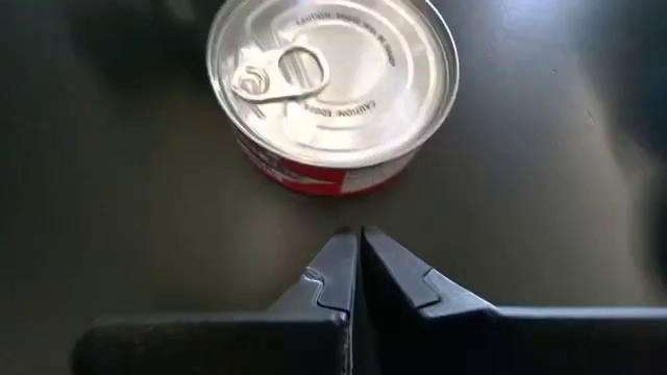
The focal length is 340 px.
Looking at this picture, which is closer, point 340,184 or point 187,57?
point 340,184

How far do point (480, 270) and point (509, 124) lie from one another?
0.231ft

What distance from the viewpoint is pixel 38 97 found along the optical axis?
143 millimetres

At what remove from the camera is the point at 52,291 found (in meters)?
0.120

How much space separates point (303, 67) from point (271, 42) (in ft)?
0.048

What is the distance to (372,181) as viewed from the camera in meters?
0.122

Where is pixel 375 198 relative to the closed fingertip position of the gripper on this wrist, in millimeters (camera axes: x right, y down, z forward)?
(7, -14, 28)

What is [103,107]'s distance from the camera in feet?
0.472

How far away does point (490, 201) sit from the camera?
0.471 ft

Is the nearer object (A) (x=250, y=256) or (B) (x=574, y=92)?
(A) (x=250, y=256)

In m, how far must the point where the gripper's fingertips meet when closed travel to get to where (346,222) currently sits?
0.024

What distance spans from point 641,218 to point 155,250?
203 millimetres

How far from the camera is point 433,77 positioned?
4.55 inches

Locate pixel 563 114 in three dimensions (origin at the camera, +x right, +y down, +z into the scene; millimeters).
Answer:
(111, -36, 161)

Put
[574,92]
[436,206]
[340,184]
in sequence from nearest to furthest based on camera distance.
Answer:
[340,184], [436,206], [574,92]

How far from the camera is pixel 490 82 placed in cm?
16.4

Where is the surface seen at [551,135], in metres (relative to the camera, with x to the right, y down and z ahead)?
(0.102, -0.024, 0.156)

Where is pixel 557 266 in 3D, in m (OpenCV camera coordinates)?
(0.093, 0.032, 0.138)

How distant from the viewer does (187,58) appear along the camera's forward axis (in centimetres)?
15.4

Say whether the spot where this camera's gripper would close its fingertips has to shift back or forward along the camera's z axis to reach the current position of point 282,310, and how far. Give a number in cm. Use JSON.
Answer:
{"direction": "back", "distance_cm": 5.3}

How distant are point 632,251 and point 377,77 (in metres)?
0.133

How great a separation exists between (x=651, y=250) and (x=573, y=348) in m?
0.155

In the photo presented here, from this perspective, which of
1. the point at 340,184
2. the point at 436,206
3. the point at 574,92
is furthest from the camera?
the point at 574,92

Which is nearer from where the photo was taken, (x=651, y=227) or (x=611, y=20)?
(x=651, y=227)

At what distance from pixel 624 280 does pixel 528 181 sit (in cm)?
5.5

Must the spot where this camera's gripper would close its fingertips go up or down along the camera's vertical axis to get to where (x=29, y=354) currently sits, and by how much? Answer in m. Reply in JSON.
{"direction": "down", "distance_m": 0.038}

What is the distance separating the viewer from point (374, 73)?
113 millimetres
